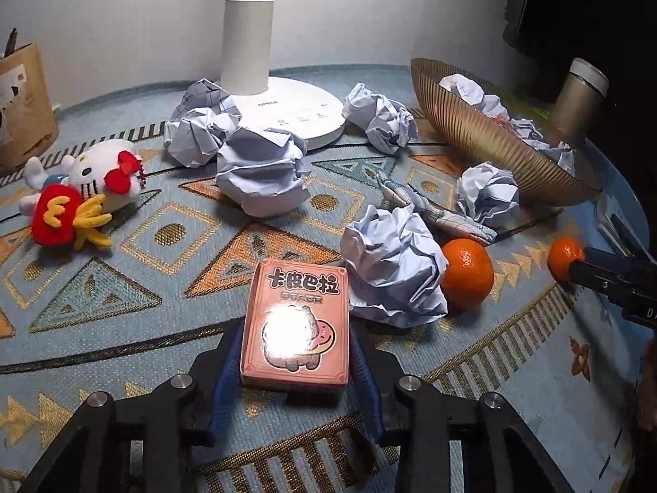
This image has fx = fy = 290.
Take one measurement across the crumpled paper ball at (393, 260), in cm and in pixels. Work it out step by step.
Real size ≈ 5.5 cm
Endpoints: (393, 208), (393, 327)
Size in pixels = 327 - 208 = 119 px
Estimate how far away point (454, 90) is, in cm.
26.2
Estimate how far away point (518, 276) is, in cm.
17.0
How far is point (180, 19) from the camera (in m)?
0.223
